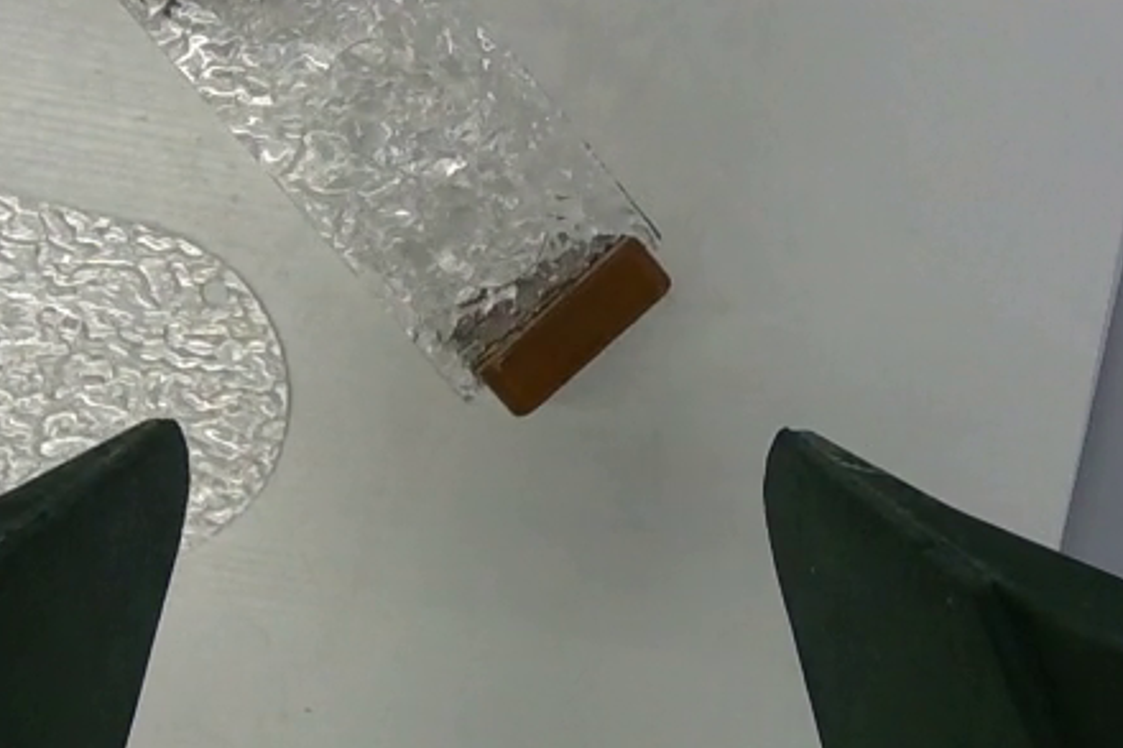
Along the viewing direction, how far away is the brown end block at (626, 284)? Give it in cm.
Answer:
28.3 cm or so.
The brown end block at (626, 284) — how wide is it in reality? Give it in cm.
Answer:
That'd be about 1.9 cm.
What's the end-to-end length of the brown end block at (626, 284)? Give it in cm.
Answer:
Maybe 5.8 cm.
